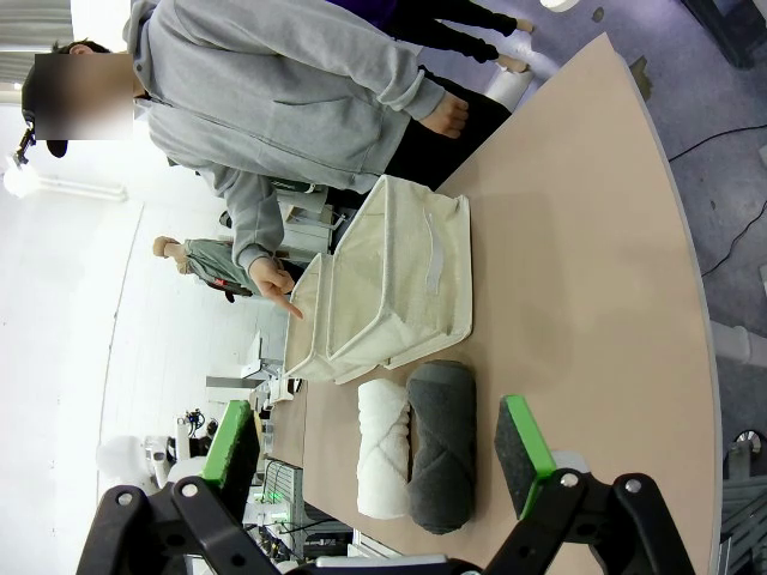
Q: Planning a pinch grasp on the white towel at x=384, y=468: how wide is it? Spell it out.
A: seven centimetres
